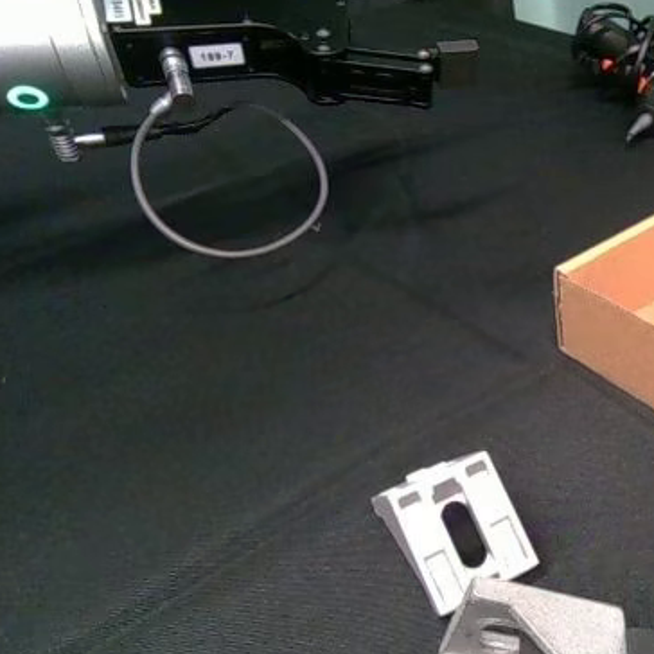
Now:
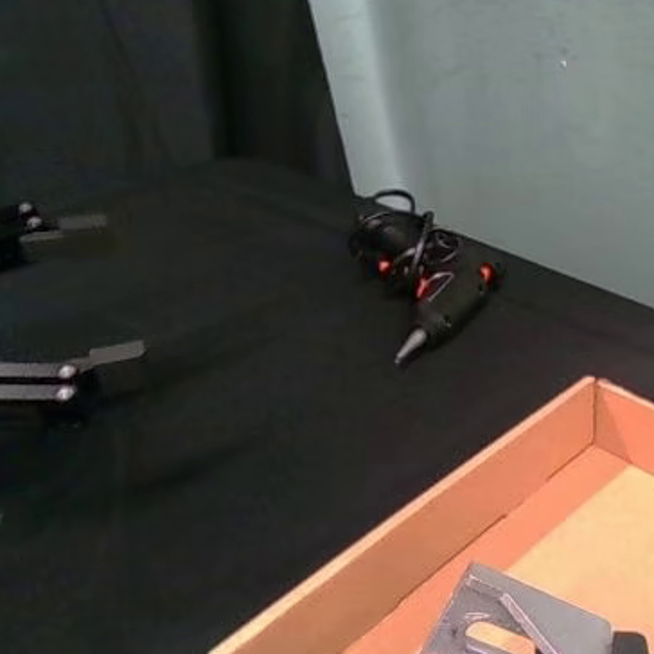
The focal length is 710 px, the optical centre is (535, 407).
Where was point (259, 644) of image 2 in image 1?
[591, 271]
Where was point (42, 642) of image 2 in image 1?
[380, 300]
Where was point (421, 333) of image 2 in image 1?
[648, 116]
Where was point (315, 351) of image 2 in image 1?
[546, 135]
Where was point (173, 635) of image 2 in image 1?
[485, 300]
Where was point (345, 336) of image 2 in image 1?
[571, 125]
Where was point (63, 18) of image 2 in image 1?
out of view
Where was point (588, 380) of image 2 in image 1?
out of view
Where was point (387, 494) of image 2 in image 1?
hidden
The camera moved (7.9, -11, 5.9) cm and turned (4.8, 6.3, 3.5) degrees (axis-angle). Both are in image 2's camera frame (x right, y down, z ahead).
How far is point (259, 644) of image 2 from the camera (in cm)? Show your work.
Same point in image 1: (591, 271)
Lens distortion: small
Without the rotation = (591, 271) rotated by (-4.8, -6.3, -3.5) degrees = (506, 331)
Disparity in y = 331 − 644 = -313 px
Pixels from centre = 331 − 407 = -76 px
Depth = (focal length × move down − pixels from centre × move ahead) ÷ disparity = (710 × (-11) − (-76) × 5.9) ÷ (-313) = (-7810 − (-448.4)) ÷ (-313) = -7361.6 ÷ (-313) = 23.5 cm
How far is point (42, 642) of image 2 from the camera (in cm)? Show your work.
Same point in image 1: (380, 300)
Lens distortion: too large to triangulate
Estimated depth ≈ 27.5 cm
